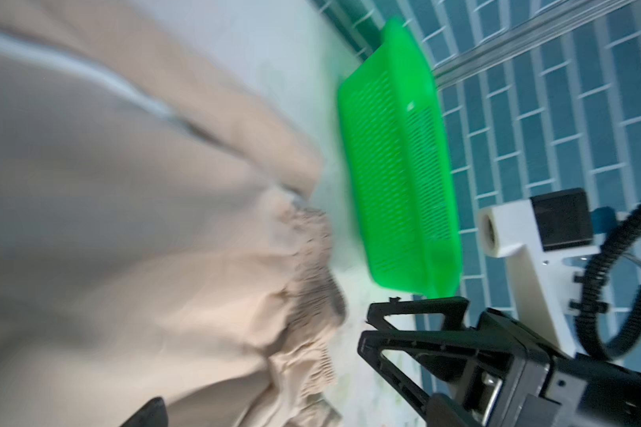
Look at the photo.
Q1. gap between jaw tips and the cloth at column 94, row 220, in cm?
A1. 14.4

